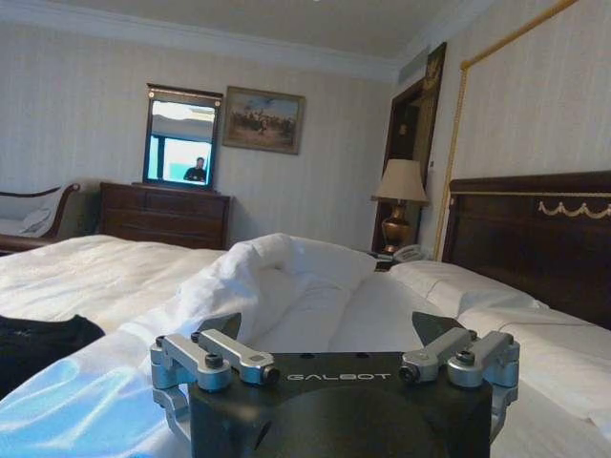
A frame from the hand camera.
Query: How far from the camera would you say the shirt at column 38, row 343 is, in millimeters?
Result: About 639 millimeters
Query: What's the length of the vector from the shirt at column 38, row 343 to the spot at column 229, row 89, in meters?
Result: About 3.488 meters
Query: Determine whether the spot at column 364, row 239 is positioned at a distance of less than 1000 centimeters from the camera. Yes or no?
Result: Yes
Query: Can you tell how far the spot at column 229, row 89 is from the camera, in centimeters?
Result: About 371.5 centimeters
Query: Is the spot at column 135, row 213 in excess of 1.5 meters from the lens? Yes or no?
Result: Yes
